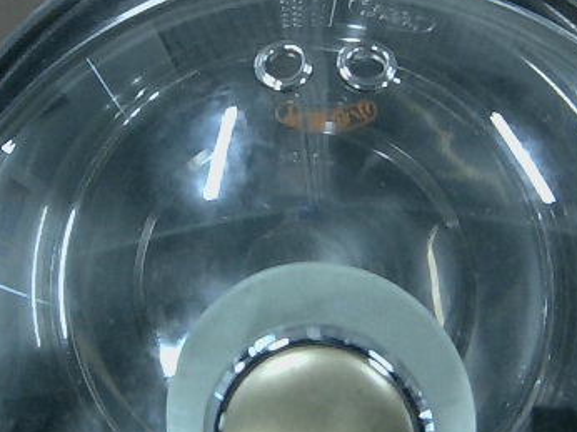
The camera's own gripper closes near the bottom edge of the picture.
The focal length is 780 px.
[request] Could you tell me the side and height adjustment to line the gripper up with the pot at 269,307, in inches?
[reply] Left: 0.1 inches, then up: 0.8 inches
[request] Looking down the gripper's axis, how far ahead of the tips is the pot at 269,307, in inches?
[reply] About 0.7 inches
